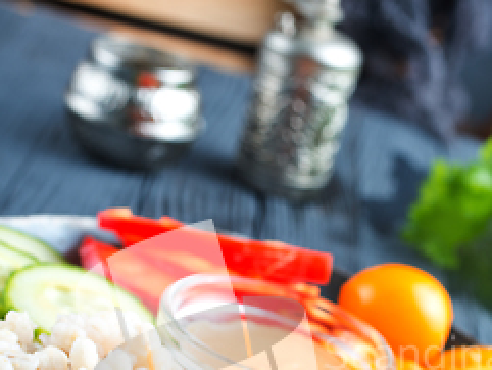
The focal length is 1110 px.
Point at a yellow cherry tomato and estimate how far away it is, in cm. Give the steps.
Position in the image: (401, 307)
Opposite edges: (354, 276), (448, 338)
Apparent size = √((448 - 354)² + (338 - 276)²) = 113 px
True size ≈ 3.6 cm
Depth = focal length × true size / apparent size = 1110 × 3.6 / 113 = 35.4 cm
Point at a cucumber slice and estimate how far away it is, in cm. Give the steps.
Position in the image: (66, 293)
Opposite edges: (7, 289), (145, 307)
Apparent size = √((145 - 7)² + (307 - 289)²) = 139 px
True size ≈ 3.7 cm
Depth = focal length × true size / apparent size = 1110 × 3.7 / 139 = 29.5 cm
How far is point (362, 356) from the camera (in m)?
0.31
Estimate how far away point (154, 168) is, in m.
0.47
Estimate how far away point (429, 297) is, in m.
0.35
